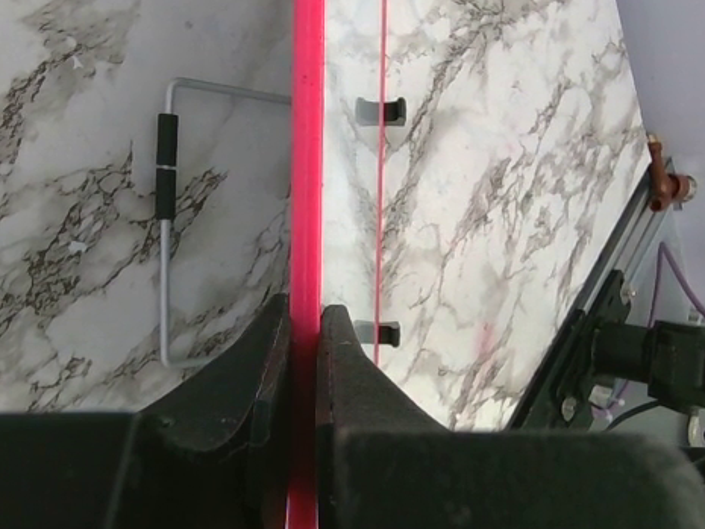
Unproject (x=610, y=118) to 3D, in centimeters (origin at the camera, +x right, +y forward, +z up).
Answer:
(30.1, 69.8, 17.1)

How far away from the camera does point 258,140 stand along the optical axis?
34.6 centimetres

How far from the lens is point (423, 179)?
0.460m

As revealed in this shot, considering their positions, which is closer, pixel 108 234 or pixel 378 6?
pixel 108 234

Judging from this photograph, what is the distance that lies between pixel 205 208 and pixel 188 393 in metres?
0.250

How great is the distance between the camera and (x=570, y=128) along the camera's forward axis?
62.8 cm

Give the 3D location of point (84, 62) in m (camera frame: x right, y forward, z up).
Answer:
(-0.127, 0.271, 0.095)

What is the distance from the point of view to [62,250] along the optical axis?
0.895 ft

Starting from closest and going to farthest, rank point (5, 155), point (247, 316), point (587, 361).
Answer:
point (5, 155)
point (247, 316)
point (587, 361)

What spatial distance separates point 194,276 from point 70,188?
0.081m

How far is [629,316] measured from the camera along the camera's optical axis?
2.554ft

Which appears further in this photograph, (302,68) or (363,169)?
(363,169)

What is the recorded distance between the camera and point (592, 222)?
0.684 metres

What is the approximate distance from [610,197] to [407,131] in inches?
15.10

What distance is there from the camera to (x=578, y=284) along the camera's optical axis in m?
0.675

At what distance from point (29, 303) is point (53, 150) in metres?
0.071

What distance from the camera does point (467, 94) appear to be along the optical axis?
0.491 metres

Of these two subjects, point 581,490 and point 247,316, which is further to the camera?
point 247,316

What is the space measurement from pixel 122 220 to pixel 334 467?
0.931 feet

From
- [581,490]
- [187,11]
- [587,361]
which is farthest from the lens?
[587,361]

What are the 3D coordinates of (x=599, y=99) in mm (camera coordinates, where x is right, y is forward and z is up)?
(279, 673, 187)

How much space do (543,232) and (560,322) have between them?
10.9cm

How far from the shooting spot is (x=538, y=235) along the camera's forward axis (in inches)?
23.58
